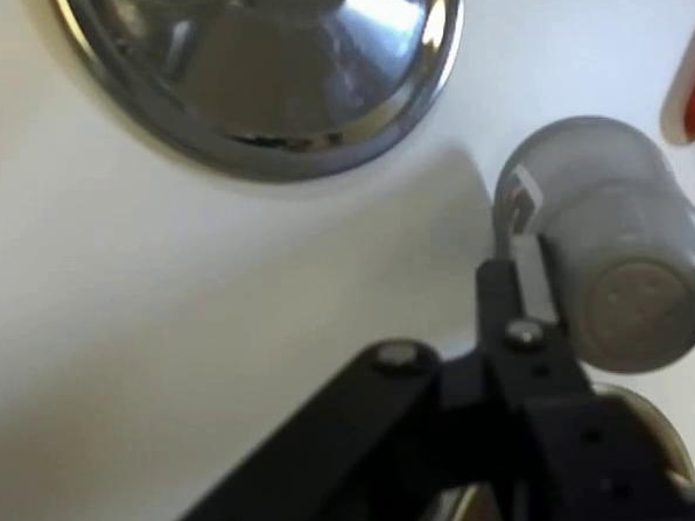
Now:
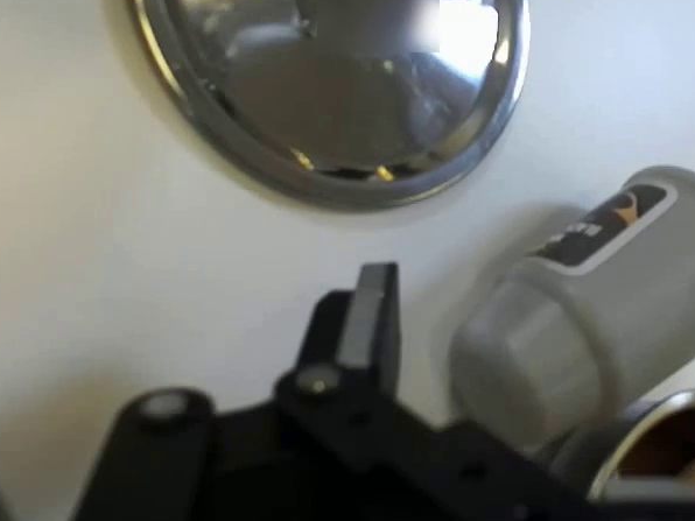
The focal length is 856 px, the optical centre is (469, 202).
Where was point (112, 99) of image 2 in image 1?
[6, 39]
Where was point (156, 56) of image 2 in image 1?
out of view
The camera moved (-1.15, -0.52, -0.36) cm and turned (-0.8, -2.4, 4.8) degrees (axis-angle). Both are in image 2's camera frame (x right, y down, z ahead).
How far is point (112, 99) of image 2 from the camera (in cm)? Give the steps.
In image 1: (6, 39)
Lens distortion: small
Without the rotation = (6, 39) rotated by (0.8, 2.4, -4.8) degrees = (38, 67)
Shift in x = 38 − 112 = -74 px
Pixels from centre = 38 − 469 = -431 px
Depth = (focal length × move right − pixels from centre × move ahead) ÷ shift = (856 × (-1.15) − (-431) × (-0.36)) ÷ (-74) = (-984.4 − 155.16) ÷ (-74) = -1139.56 ÷ (-74) = 15.4 cm
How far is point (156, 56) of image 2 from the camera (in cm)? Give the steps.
In image 1: out of view, so can't triangulate
Estimated depth ≈ 15.8 cm
